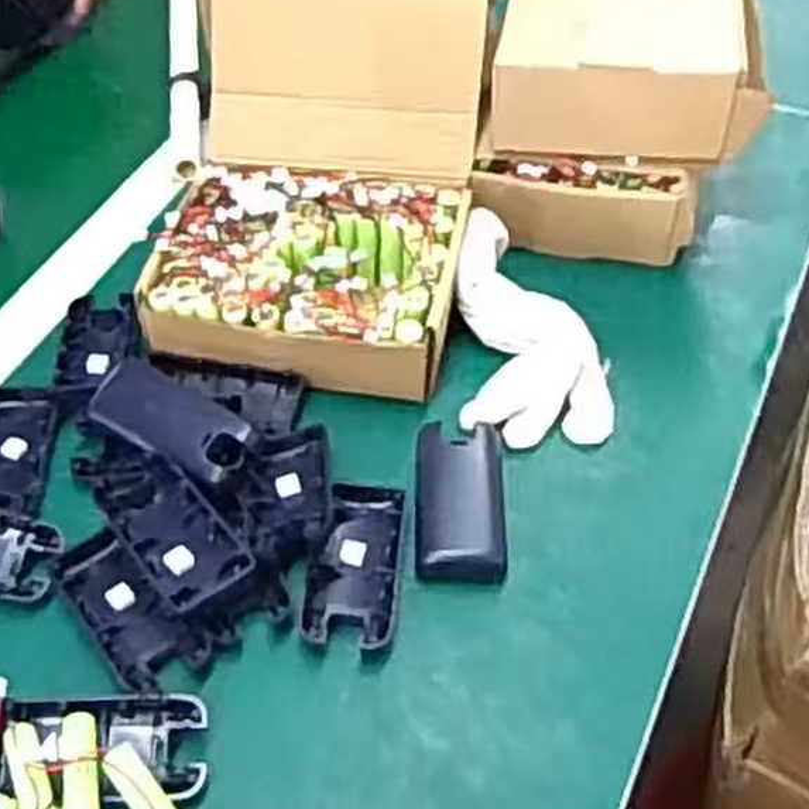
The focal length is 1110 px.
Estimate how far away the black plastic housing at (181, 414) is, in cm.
56.2
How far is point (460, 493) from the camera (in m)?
0.543
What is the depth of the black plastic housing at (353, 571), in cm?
52.7
